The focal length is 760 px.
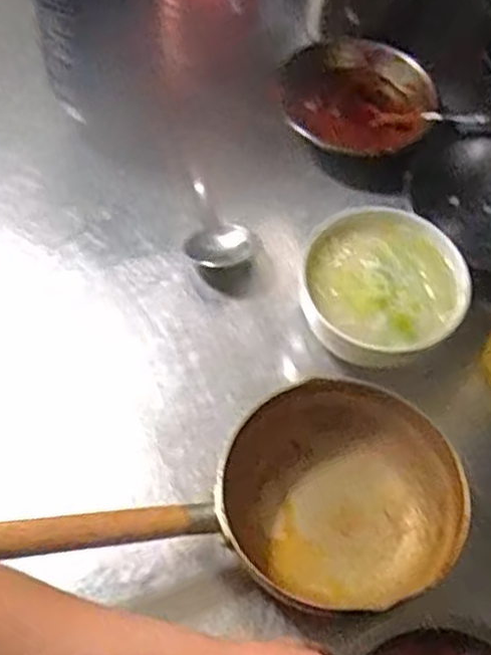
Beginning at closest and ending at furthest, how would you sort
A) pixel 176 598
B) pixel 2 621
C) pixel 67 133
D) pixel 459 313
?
pixel 2 621, pixel 176 598, pixel 459 313, pixel 67 133

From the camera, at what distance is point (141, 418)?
2.153 ft

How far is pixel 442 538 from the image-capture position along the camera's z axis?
0.580 metres

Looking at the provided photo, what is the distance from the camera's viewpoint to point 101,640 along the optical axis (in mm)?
391

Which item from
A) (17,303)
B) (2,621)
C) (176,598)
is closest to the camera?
(2,621)

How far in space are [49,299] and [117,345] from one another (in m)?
0.083

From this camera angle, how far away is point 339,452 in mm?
630

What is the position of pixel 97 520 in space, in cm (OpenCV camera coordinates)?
(-10.1, 13.3, 51.8)

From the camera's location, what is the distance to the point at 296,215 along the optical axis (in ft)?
2.522

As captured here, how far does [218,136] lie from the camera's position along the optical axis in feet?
2.596

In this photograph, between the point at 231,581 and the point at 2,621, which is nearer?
the point at 2,621

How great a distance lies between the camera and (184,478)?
63.9 cm

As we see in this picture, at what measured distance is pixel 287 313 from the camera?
0.702m

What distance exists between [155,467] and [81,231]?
0.253 metres

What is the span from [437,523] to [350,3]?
571 millimetres

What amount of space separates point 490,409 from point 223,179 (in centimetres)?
34.4

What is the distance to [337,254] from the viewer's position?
26.64 inches

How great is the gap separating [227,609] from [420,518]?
172 millimetres

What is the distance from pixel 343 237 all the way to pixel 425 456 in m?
0.208

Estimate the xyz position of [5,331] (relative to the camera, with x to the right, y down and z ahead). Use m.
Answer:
(-0.218, 0.004, 0.709)

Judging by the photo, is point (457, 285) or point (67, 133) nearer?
point (457, 285)

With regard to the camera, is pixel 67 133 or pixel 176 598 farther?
pixel 67 133

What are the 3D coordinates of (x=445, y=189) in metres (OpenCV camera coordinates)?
(0.205, -0.140, 0.783)
